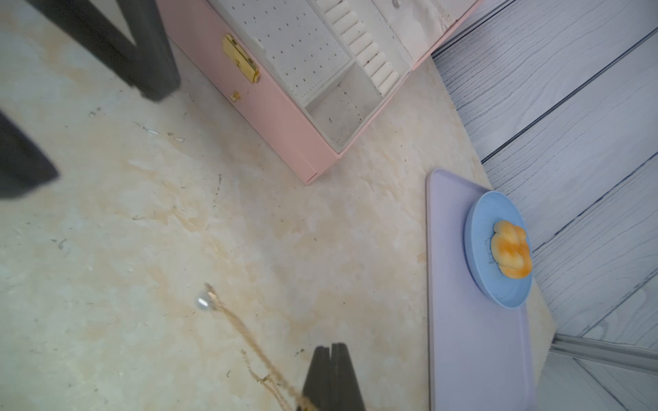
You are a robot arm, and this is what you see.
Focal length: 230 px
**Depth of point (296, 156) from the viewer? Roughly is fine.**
25 cm

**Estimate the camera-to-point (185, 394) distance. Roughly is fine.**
19 cm

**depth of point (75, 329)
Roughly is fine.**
17 cm

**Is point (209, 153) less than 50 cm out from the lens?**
yes

